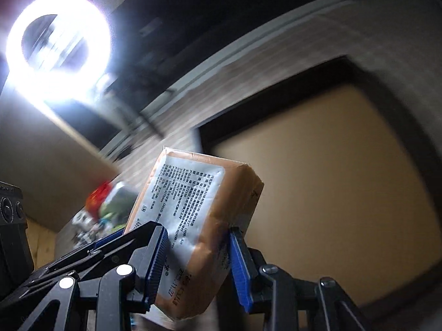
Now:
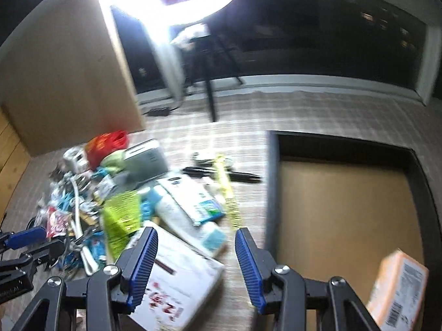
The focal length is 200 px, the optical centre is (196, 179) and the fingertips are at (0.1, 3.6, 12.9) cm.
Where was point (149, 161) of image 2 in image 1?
[124, 199]
